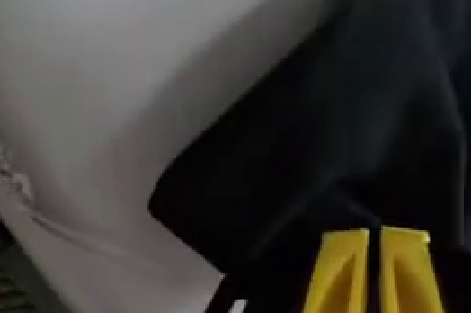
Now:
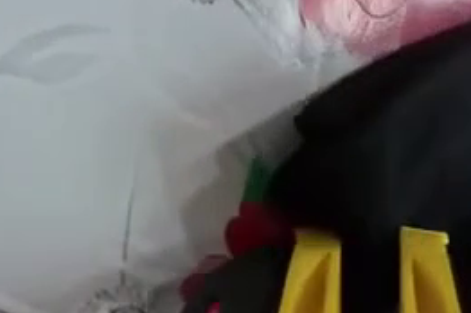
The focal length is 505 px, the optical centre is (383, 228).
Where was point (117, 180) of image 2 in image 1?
out of view
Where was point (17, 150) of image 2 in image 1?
out of view
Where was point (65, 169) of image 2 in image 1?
out of view
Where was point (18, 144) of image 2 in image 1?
out of view
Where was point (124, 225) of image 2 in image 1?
out of view
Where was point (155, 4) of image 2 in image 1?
out of view
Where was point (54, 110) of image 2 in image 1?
out of view
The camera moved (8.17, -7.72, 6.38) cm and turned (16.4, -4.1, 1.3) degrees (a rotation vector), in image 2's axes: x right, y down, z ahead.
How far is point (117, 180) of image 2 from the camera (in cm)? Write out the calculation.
Same point in image 1: out of view, so can't triangulate
Estimated depth ~ 13.7 cm
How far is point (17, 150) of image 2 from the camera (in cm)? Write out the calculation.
Same point in image 1: out of view, so can't triangulate
Estimated depth ~ 11.4 cm
